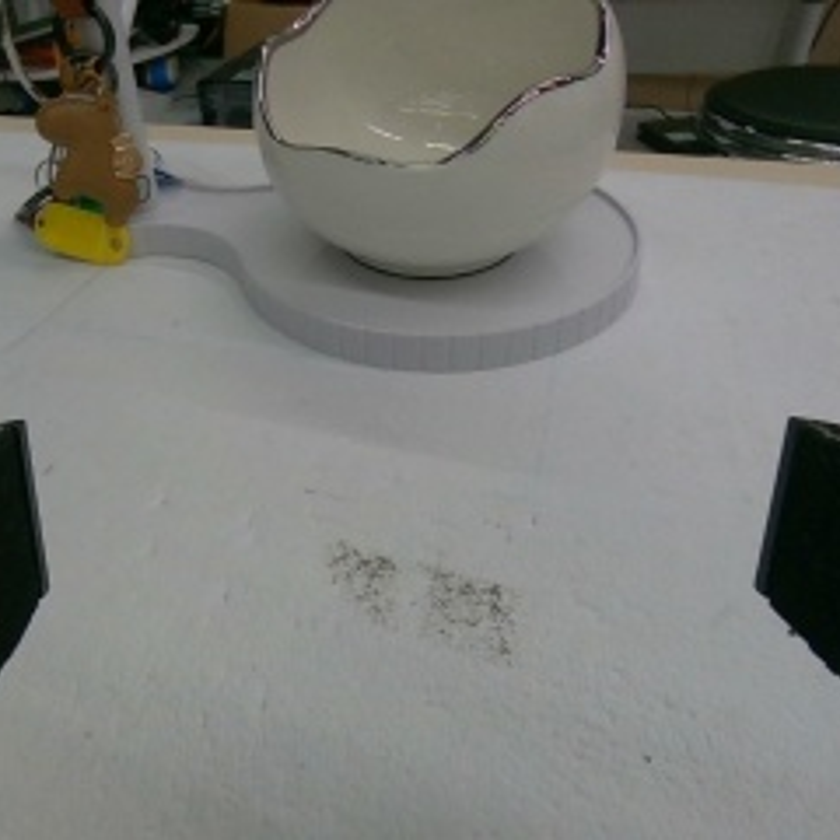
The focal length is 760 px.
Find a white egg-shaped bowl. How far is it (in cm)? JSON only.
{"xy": [432, 134], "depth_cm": 32.7}
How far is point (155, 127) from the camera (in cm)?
53.4
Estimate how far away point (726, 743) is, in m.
0.163
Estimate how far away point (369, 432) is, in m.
0.248
